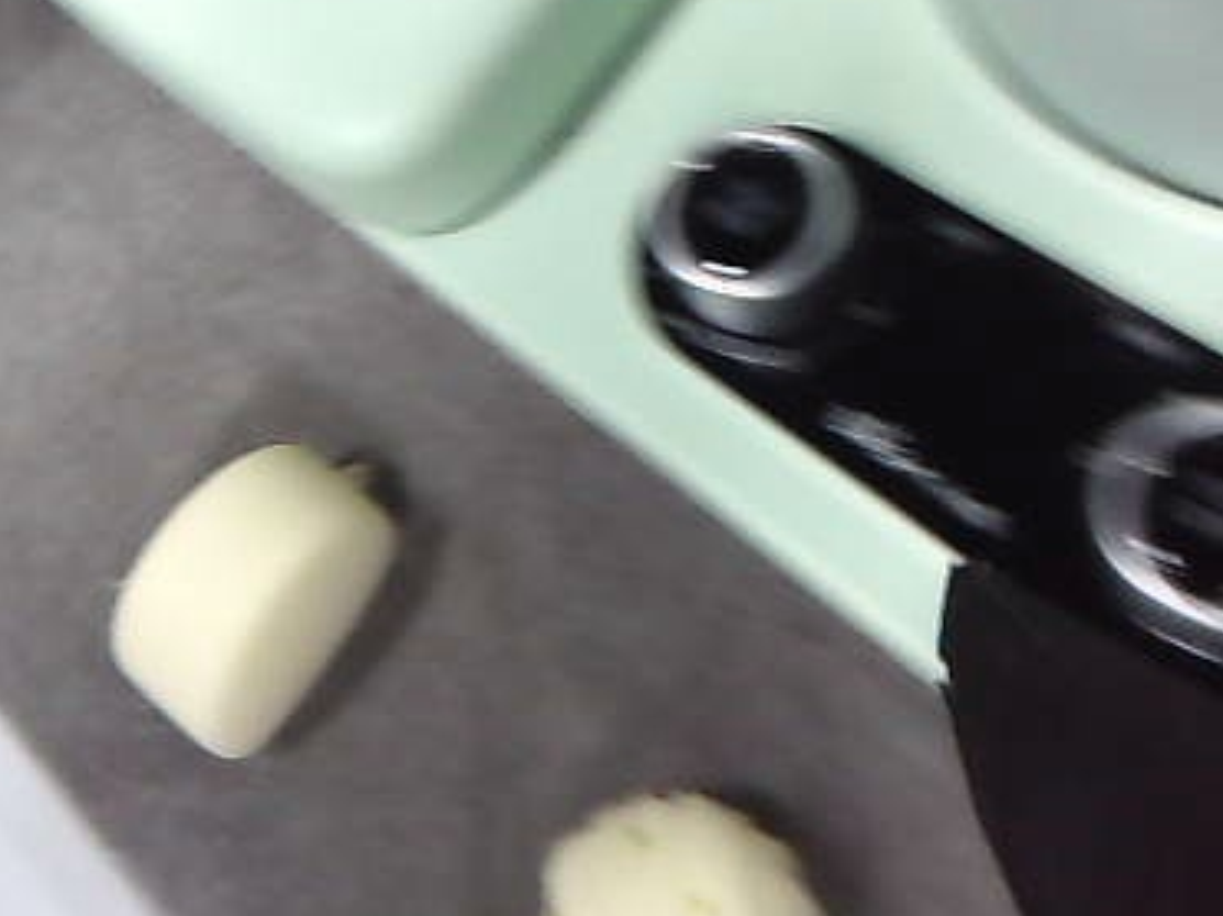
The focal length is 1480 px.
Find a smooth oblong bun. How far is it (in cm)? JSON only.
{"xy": [248, 598], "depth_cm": 30.5}
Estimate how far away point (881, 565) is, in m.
0.25
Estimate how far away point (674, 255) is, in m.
0.26
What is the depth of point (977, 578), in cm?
11.9
